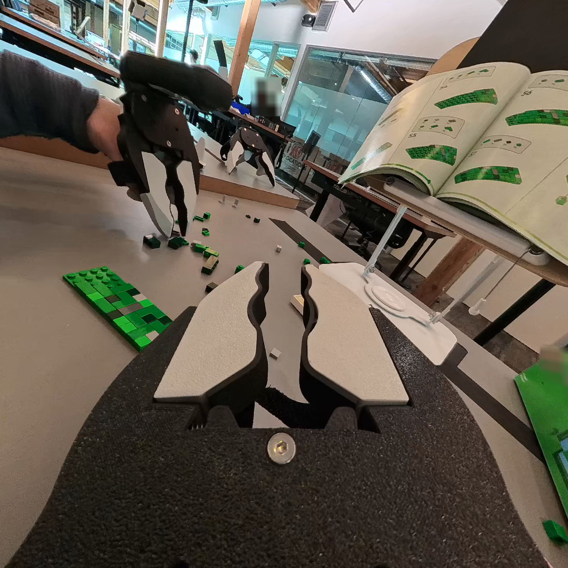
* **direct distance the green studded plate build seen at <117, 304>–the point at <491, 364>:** 0.51 metres
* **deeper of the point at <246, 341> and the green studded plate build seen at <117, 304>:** the green studded plate build seen at <117, 304>
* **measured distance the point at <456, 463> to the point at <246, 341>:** 0.06 metres
